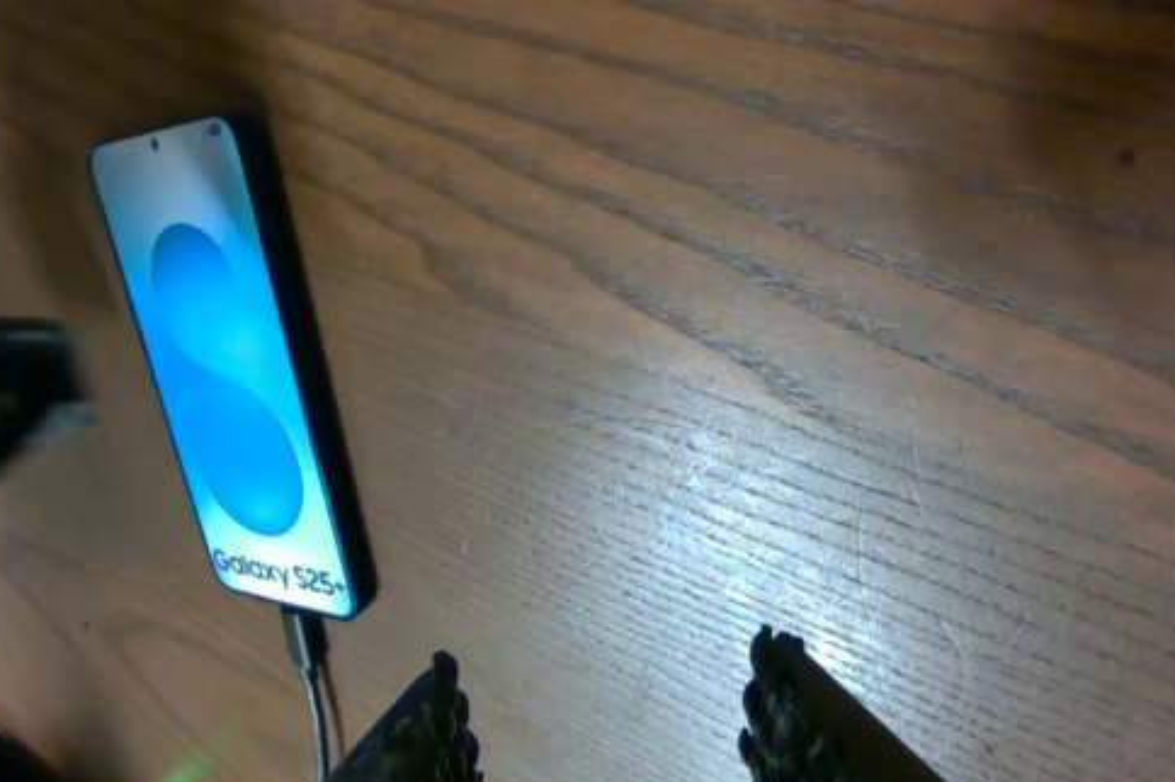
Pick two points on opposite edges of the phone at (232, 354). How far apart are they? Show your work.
Physical size ≈ 15.2 cm
Edges: (172, 127), (300, 606)
Size in pixels = √((300 - 172)² + (606 - 127)²) = 496 px
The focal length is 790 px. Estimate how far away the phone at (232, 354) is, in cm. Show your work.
Depth = focal length × physical size / size in pixels = 790 × 15.2 / 496 = 24.2 cm
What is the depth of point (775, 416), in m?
0.170
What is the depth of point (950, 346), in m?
0.149
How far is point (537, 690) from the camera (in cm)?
23.6
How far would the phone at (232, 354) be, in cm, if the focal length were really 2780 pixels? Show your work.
Depth = focal length × physical size / size in pixels = 2780 × 15.2 / 496 = 85.2 cm
